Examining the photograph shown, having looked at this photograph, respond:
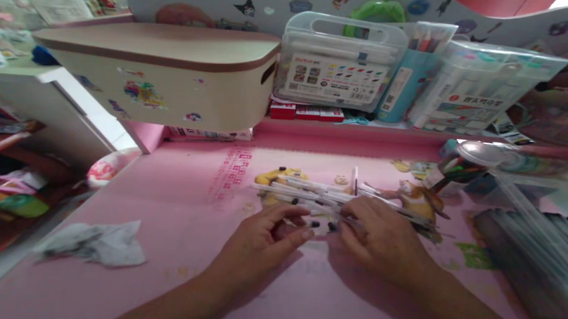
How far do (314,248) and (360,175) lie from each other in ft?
0.611

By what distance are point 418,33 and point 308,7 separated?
162 millimetres

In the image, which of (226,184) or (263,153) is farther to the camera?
(263,153)

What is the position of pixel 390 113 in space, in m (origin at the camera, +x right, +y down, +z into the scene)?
(0.173, -0.097, 0.328)

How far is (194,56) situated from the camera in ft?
0.653

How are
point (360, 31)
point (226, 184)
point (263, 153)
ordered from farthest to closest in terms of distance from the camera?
point (263, 153) → point (226, 184) → point (360, 31)

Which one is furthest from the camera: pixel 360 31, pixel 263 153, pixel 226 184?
pixel 263 153

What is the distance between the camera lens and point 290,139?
51.1cm

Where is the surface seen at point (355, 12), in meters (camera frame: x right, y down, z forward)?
(0.101, -0.275, 0.251)

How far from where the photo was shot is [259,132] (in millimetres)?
522

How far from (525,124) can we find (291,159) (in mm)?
398

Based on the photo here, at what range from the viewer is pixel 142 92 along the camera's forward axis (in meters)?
0.242

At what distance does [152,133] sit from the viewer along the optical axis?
1.456 feet

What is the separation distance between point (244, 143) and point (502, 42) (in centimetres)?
51.0

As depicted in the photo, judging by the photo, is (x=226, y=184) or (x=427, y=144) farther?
(x=427, y=144)

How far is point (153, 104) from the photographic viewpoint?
0.258 metres

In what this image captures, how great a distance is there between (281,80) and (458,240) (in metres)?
0.420

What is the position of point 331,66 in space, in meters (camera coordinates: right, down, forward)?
(0.065, -0.171, 0.270)

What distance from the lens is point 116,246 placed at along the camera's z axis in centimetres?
33.1

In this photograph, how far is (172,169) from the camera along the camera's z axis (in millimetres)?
443

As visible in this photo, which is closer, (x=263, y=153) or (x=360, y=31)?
(x=360, y=31)

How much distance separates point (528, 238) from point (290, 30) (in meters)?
0.471

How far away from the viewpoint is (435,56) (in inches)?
9.22
